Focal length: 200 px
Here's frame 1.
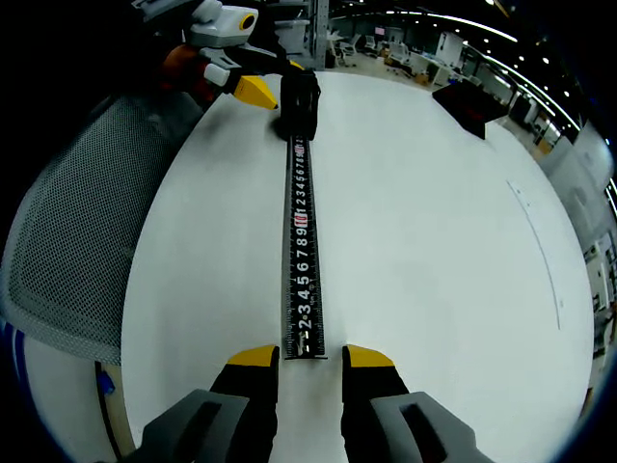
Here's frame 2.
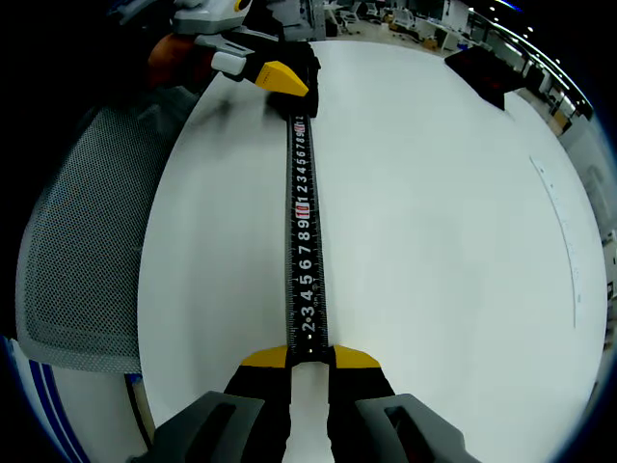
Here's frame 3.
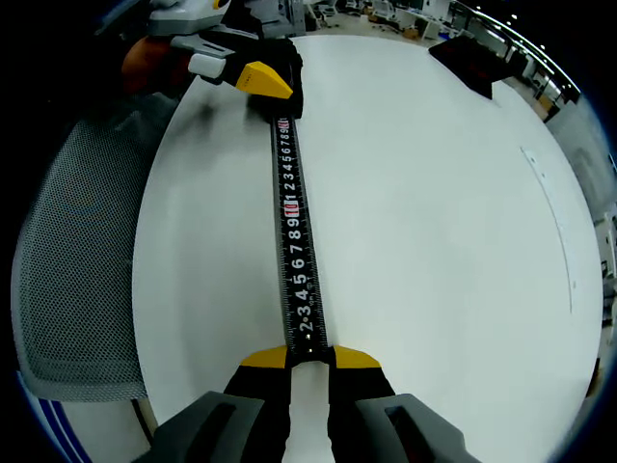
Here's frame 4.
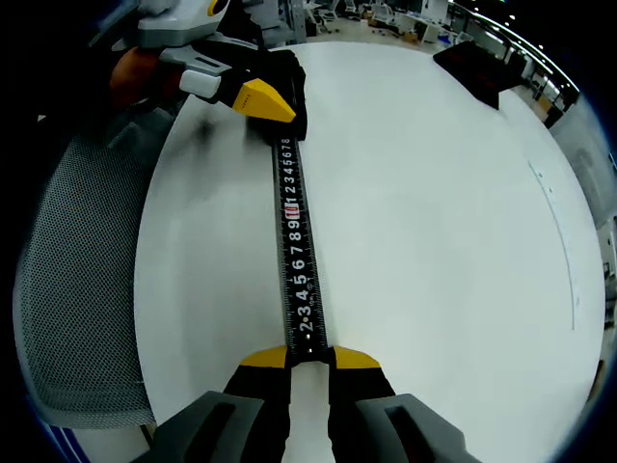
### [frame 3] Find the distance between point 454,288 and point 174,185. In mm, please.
275 mm

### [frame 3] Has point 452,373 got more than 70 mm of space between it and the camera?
Yes

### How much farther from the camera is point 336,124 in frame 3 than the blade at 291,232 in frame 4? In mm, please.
52 mm

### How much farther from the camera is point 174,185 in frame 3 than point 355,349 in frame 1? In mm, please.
76 mm

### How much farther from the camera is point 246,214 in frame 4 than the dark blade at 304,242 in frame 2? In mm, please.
34 mm

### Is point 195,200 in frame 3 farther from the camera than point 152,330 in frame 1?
Yes

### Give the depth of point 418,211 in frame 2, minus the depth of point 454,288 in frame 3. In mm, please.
21 mm

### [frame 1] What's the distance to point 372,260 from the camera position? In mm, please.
156 mm

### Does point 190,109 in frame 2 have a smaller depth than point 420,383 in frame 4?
No

